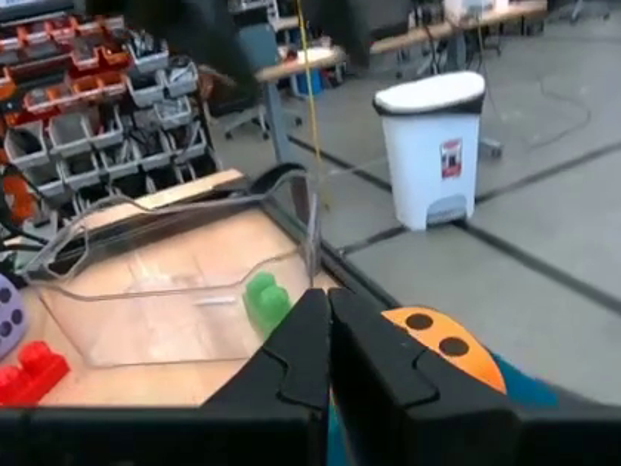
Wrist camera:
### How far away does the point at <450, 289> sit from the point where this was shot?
71.8 in or so.

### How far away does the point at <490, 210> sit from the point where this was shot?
90.2 in or so.

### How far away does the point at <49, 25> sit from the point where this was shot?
71.3 in or so.

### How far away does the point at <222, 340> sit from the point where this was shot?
17.4 in or so.

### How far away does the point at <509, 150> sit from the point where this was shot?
112.2 in or so.

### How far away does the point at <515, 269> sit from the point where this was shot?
73.8 in or so.

